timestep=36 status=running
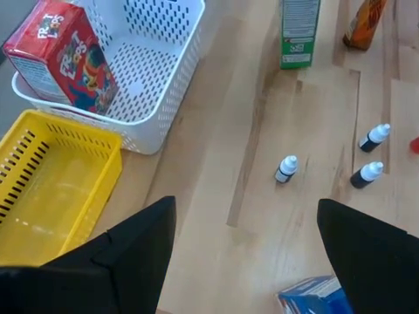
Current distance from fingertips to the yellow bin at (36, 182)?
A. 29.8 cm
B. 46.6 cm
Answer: A
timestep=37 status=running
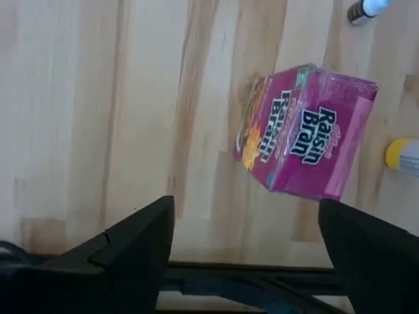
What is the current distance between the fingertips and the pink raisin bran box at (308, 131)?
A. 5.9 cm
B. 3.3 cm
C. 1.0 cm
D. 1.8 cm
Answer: A
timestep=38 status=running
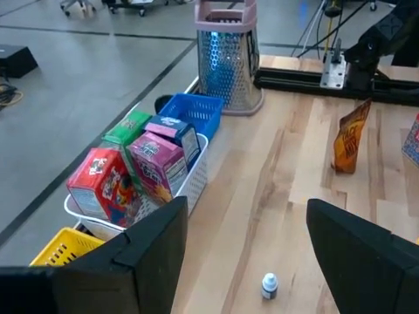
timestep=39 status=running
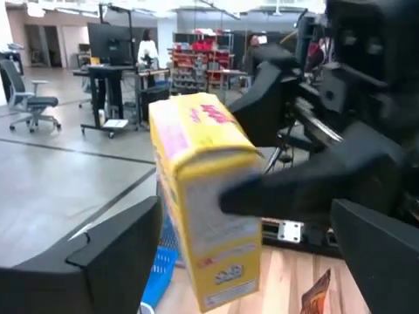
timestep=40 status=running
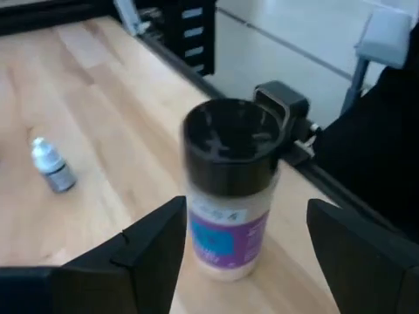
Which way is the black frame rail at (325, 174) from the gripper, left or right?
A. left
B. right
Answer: B
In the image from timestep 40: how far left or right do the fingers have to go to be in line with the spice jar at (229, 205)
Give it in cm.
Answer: 0.7 cm left.
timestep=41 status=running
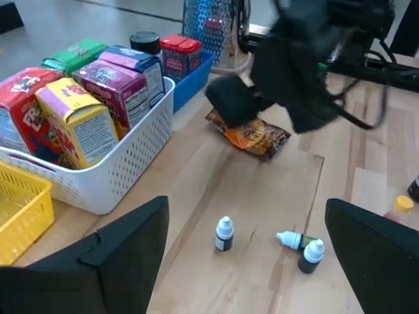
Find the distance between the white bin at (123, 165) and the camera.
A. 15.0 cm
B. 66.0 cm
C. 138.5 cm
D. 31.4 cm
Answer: D
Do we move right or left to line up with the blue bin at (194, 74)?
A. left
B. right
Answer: A
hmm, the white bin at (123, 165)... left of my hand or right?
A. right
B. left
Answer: B
